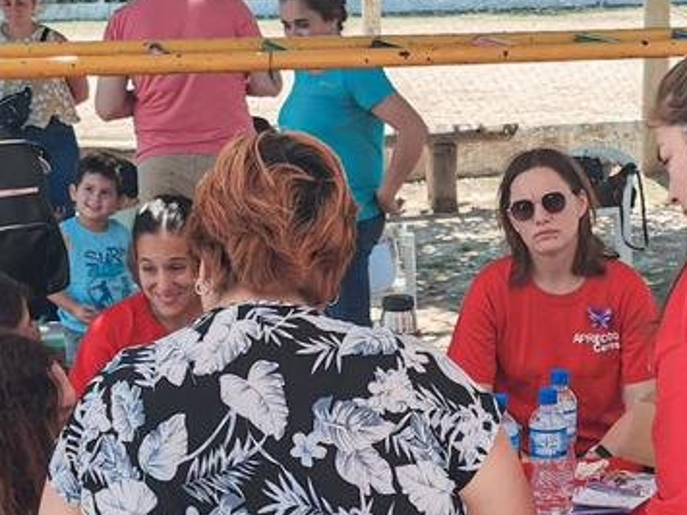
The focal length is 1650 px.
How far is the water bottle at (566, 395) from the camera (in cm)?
331.1
